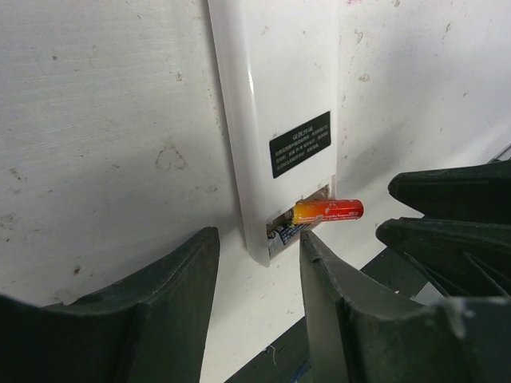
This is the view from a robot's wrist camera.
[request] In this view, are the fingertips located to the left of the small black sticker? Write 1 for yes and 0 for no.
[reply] 1
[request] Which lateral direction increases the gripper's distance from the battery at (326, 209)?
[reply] Left.
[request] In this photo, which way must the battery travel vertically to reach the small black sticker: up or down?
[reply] Up.
